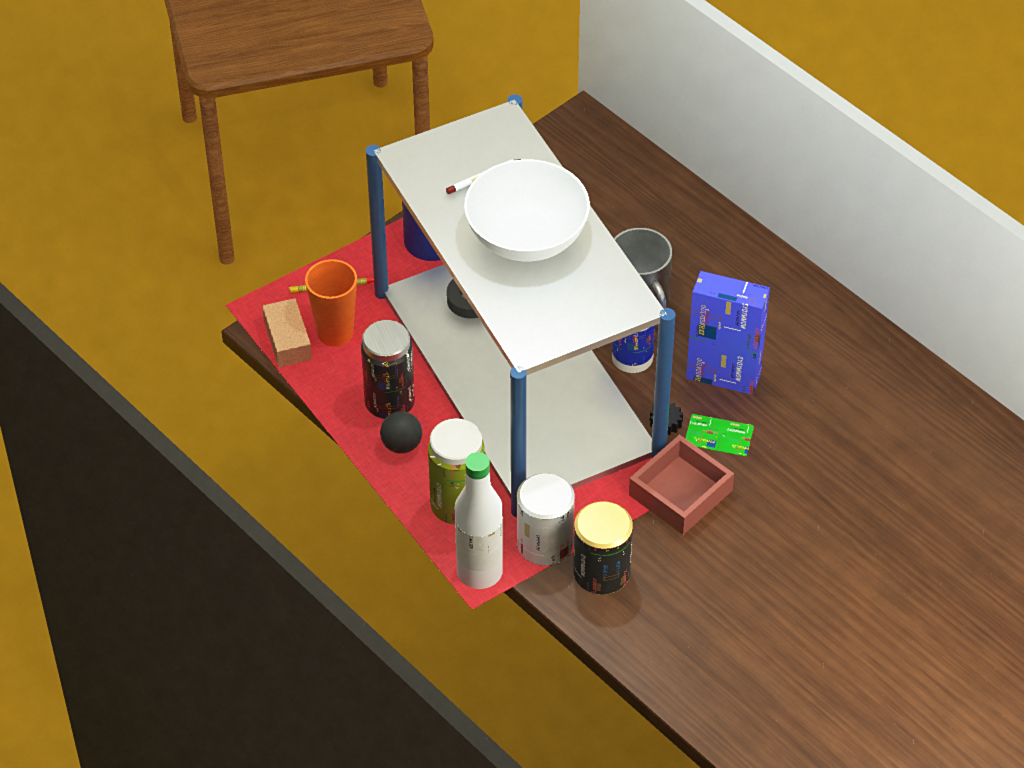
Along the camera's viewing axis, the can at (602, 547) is 3.49 m out.
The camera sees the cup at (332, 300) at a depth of 3.75 m.
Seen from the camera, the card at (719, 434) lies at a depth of 3.74 m.
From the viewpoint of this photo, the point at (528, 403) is 3.76 m away.
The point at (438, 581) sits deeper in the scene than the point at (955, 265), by 0.99 m.
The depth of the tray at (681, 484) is 3.68 m.
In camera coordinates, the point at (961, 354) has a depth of 3.78 m.
